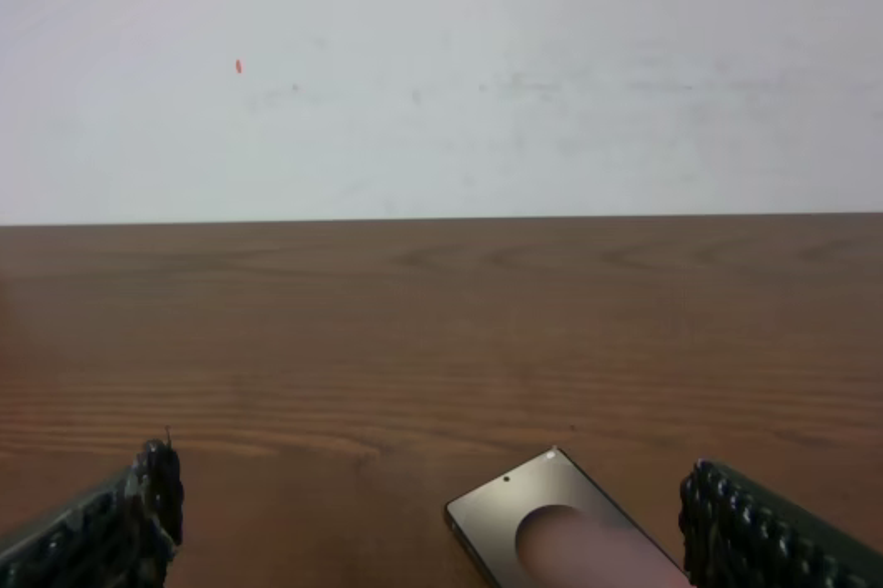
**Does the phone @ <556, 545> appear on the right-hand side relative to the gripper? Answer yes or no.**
yes

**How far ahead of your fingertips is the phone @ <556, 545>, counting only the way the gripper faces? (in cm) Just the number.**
11.0

